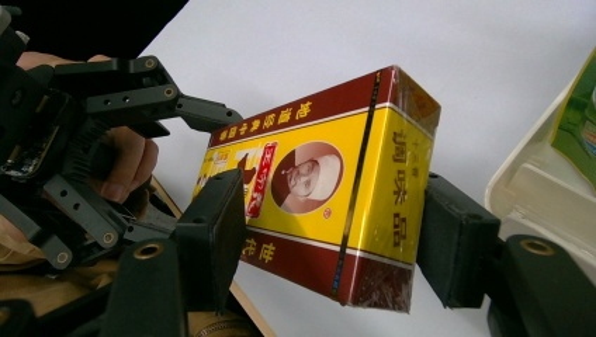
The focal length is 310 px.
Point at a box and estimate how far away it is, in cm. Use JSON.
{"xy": [340, 143], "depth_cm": 8.6}
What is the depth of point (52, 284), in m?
0.35
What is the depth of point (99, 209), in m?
0.15
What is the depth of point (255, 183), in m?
0.12
